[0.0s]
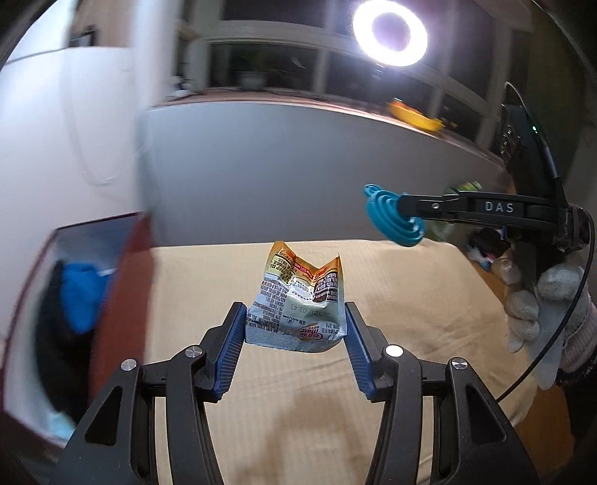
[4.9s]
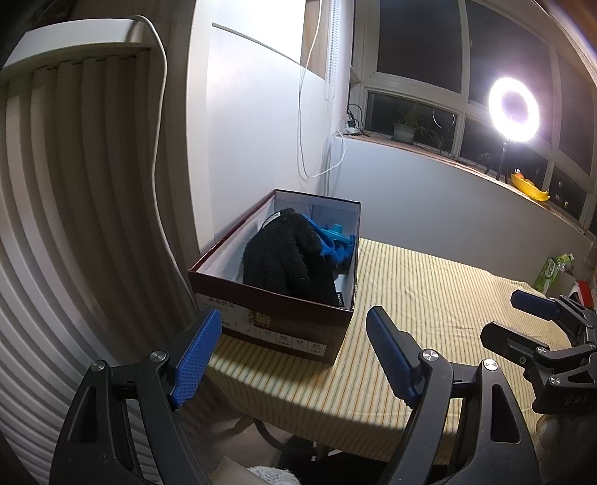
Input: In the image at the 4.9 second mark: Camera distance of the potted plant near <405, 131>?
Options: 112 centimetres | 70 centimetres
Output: 112 centimetres
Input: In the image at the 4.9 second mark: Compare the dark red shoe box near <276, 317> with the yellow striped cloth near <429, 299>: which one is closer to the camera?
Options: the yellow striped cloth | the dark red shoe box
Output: the dark red shoe box
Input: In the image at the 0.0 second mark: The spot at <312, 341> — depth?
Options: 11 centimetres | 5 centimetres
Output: 11 centimetres
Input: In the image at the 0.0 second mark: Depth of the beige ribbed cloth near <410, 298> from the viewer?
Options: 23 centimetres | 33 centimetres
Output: 33 centimetres
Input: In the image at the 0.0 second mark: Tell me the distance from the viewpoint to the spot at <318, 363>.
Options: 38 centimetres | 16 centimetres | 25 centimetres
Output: 25 centimetres
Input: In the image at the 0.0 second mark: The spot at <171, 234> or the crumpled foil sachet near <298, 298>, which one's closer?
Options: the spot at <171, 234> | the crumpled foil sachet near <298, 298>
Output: the crumpled foil sachet near <298, 298>
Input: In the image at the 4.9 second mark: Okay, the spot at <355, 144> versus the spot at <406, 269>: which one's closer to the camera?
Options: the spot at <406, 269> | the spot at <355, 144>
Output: the spot at <406, 269>
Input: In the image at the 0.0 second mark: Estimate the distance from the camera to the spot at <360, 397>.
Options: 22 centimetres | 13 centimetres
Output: 22 centimetres
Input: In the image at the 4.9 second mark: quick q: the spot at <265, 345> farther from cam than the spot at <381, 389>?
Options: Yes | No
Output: Yes
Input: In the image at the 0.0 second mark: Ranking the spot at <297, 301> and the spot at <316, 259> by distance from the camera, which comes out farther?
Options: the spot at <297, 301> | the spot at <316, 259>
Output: the spot at <316, 259>
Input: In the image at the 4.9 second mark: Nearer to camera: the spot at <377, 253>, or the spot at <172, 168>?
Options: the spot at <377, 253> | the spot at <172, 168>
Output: the spot at <172, 168>
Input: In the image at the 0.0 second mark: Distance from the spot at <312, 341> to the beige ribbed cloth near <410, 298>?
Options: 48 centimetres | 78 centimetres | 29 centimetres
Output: 29 centimetres
